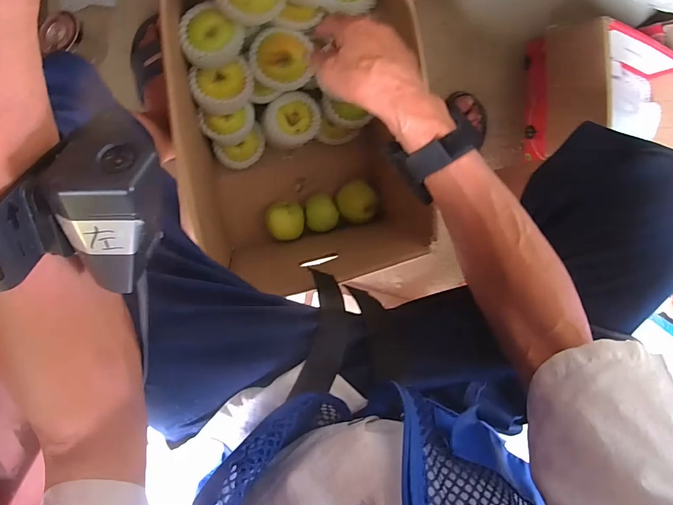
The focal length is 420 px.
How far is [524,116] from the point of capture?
738 millimetres

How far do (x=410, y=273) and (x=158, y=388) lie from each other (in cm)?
58.0

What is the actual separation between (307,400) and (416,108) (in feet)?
0.767

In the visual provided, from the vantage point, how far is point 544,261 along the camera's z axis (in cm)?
29.9

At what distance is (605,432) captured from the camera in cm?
20.6

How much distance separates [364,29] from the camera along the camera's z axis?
32.4cm

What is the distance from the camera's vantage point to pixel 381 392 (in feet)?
1.077

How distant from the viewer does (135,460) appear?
22.6cm

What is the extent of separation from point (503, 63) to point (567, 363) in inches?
25.72

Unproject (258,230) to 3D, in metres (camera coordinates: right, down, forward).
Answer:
(-0.129, -0.036, 0.686)

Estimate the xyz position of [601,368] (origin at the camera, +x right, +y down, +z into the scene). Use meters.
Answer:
(0.192, 0.083, 0.250)

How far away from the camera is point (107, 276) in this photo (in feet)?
0.472

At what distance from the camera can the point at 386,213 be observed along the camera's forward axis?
657 millimetres

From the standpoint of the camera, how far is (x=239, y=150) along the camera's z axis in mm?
609

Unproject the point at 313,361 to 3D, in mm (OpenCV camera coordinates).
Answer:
(-19, 92, 345)
